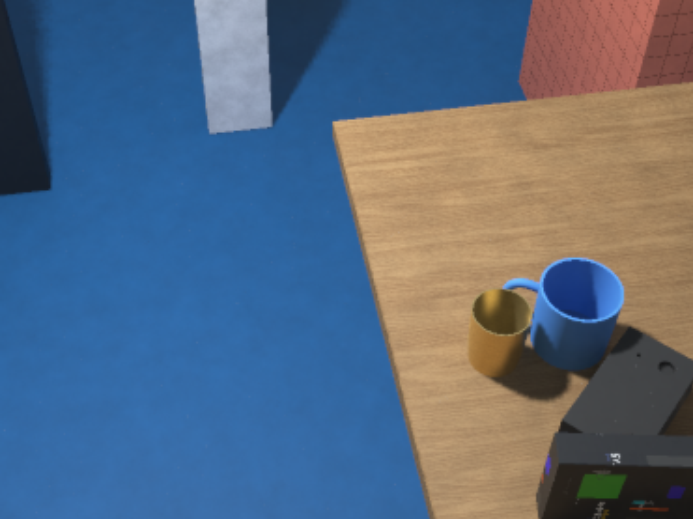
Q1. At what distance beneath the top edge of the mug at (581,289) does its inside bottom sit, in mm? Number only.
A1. 81

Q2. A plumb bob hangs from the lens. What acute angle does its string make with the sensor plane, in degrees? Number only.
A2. 49

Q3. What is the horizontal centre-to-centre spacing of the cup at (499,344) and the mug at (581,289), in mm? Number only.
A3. 86

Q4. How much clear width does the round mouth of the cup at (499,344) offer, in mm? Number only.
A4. 58

